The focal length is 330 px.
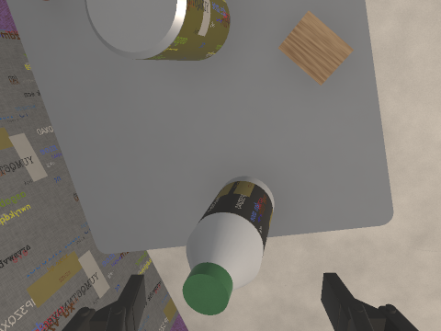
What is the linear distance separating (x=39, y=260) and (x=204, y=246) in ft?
1.81

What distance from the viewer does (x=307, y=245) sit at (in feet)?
1.12

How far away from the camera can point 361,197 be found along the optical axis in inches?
12.32

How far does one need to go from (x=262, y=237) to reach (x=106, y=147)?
207mm

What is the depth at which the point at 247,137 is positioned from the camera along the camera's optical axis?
12.73 inches

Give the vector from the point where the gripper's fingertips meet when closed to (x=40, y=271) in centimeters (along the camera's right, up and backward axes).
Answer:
(-35.3, -13.7, -45.2)

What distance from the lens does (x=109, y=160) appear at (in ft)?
1.21

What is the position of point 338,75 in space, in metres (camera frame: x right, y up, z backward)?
(0.102, 0.078, -0.288)

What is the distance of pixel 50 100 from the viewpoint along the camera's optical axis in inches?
14.40

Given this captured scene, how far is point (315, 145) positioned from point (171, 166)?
0.15 m

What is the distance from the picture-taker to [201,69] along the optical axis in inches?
12.41

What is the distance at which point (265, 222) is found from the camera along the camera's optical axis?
0.915 feet

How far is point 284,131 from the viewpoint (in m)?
0.31

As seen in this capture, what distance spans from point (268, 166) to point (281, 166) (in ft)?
0.04

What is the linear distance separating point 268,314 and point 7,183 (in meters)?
0.55

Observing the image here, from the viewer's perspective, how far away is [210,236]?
0.23 m

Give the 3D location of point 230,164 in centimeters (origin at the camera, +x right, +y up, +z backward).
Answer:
(1.1, 0.0, -33.6)

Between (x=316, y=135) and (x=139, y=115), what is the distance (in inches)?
7.06

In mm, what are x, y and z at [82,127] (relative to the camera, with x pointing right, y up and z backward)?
(-152, 42, -366)
